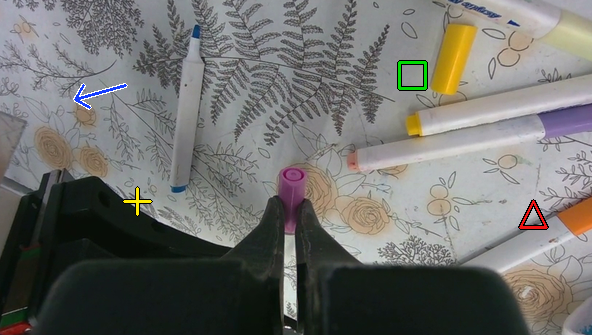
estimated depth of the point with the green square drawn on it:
15.9 centimetres
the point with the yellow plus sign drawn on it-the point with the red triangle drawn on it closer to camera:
the point with the red triangle drawn on it
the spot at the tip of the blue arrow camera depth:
22.9 centimetres
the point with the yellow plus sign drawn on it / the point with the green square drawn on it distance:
22.1 centimetres
